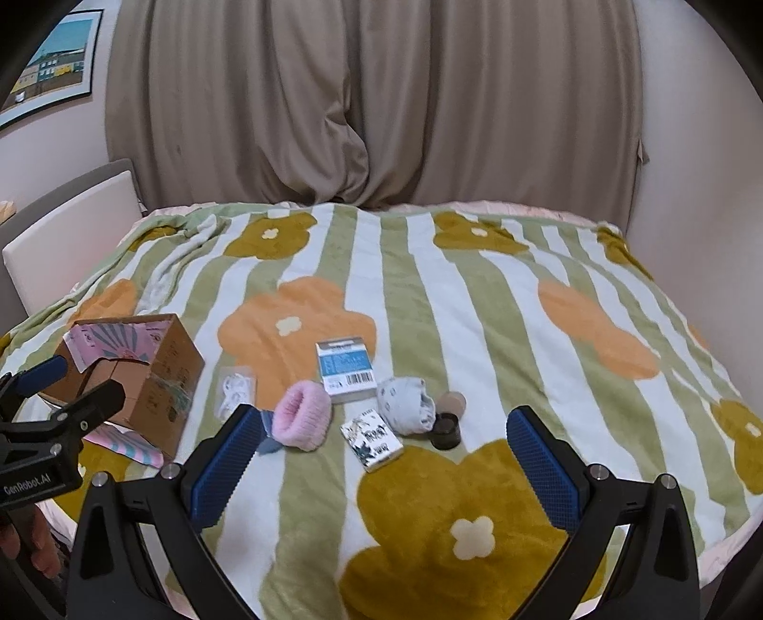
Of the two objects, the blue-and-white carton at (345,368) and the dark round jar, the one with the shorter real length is the dark round jar.
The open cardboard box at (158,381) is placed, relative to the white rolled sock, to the left in this shot.
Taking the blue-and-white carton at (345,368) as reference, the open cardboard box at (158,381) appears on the left side in the photo.
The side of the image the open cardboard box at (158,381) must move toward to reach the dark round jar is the right.
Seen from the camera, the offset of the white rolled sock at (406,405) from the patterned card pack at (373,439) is 3.5 centimetres right, 3.7 centimetres up and 1.1 centimetres forward.
